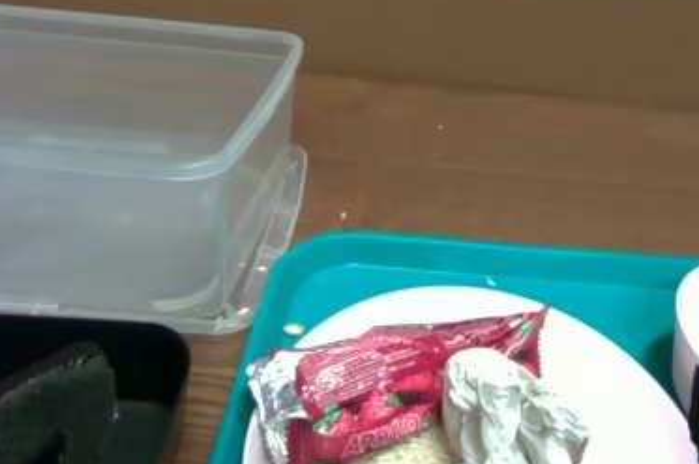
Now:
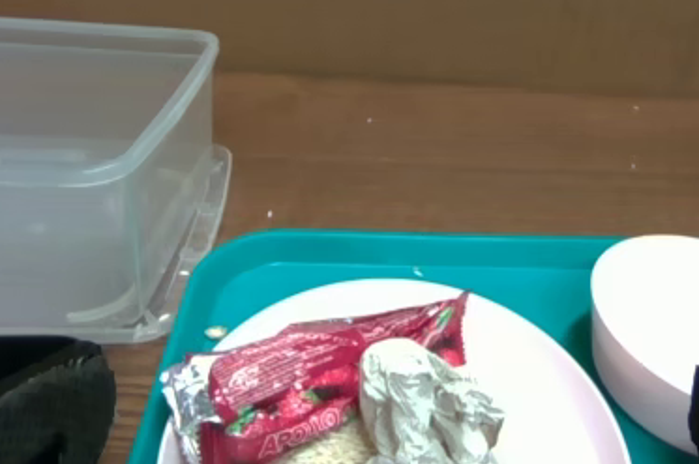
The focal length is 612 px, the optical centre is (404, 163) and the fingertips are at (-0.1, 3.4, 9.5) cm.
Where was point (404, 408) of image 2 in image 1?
[493, 419]
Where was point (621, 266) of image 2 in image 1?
out of view
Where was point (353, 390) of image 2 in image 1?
[435, 396]
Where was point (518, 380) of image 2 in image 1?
[602, 398]
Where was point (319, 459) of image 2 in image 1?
[399, 462]
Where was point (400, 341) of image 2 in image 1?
[484, 351]
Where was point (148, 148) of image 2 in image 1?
[243, 146]
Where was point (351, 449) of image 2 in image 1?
[431, 456]
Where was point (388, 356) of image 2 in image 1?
[476, 365]
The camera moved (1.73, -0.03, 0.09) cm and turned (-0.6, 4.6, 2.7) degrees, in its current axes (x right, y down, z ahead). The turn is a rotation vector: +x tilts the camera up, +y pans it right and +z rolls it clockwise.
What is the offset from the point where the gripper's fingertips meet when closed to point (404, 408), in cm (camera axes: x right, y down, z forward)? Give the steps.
In image 1: (493, 419)
Lens distortion: small
With the camera's turn undone = (493, 419) rotated by (0.6, -4.6, -2.7) degrees = (455, 406)
Shift in x = 455 - 404 = 51 px
Pixels from centre = 455 - 404 = 51 px
Depth = (focal length · move right - pixels from centre · move ahead) / shift = (612 · 1.73 - 51 · 0.09) / 51 = (1058.76 - 4.59) / 51 = 1054.17 / 51 = 20.7 cm
Right of the camera = (x - centre x) · depth / focal length = (404 - 404) · 20.7 / 612 = 0.0 cm
Down from the camera = (y - centre y) · depth / focal length = (408 - 163) · 20.7 / 612 = 8.3 cm
Offset = (right, down, depth) - fingertips = (0.0, 8.3, 20.7) - (-0.1, 3.4, 9.5) = (0.1, 4.9, 11.2) cm
Would closing now pinch that exact spot? no
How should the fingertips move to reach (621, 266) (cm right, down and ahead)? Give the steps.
In image 1: out of view, so can't triangulate
Estimated depth ≈ 32.3 cm
Right of the camera = (x - centre x) · depth / focal length = (621 - 404) · 32.3 / 612 = 11.5 cm
Down from the camera = (y - centre y) · depth / focal length = (266 - 163) · 32.3 / 612 = 5.4 cm
Offset = (right, down, depth) - fingertips = (11.5, 5.4, 32.3) - (-0.1, 3.4, 9.5) = (11.6, 2.0, 22.8) cm
Would closing now pinch that exact spot? no
